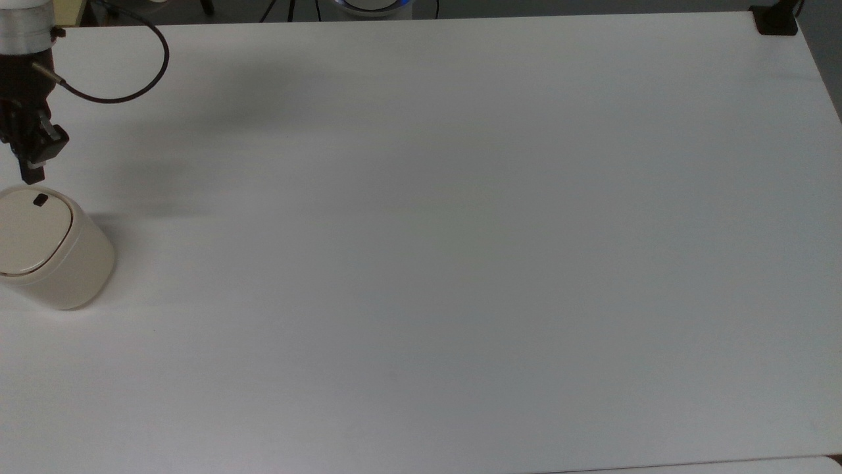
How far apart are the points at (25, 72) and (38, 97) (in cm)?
3.1
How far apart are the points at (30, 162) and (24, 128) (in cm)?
5.2
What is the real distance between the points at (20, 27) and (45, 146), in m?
0.13
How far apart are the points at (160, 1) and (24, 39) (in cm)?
13.6
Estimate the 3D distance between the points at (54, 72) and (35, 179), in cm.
14.3
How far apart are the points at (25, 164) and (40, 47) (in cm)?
16.3
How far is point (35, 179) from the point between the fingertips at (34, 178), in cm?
1.8
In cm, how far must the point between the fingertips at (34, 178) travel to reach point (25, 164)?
3.3
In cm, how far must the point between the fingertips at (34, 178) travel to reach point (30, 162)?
3.5
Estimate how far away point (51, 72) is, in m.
0.64
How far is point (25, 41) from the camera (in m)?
0.59
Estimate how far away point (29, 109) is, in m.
0.64
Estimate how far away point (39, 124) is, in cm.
64.6
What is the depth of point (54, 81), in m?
0.65
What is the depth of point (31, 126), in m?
0.65
